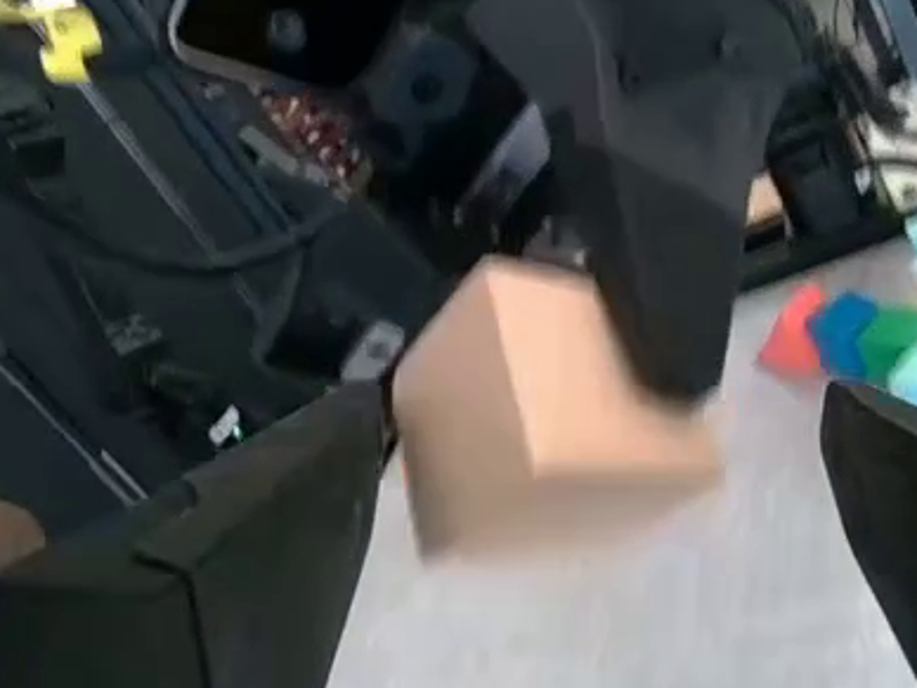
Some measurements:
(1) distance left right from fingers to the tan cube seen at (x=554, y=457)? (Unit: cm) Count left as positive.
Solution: 0.8
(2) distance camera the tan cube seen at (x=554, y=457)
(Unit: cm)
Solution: 9.2
